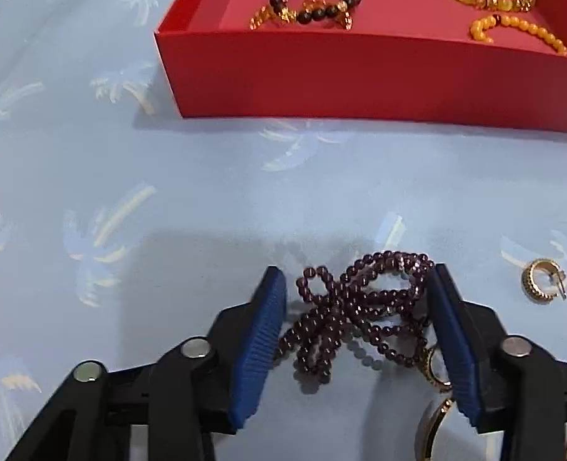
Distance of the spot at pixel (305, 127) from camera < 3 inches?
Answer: No
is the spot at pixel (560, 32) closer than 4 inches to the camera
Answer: No
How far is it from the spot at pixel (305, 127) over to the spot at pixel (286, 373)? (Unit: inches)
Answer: 3.9
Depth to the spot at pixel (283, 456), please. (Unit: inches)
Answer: 4.2
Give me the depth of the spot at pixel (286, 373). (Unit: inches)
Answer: 4.7
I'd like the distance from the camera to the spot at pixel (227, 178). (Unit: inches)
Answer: 6.0
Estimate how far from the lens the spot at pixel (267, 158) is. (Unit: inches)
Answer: 6.1
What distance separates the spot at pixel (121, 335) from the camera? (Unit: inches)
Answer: 5.0
